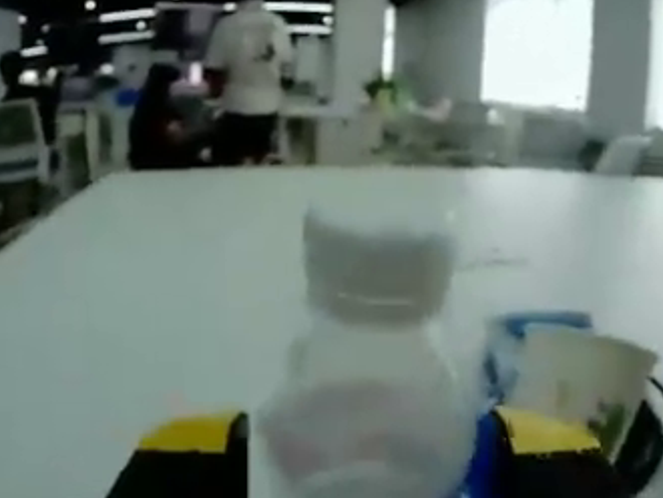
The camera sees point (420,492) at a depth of 9cm.
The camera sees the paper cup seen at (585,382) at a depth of 15cm.
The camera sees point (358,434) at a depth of 8cm.
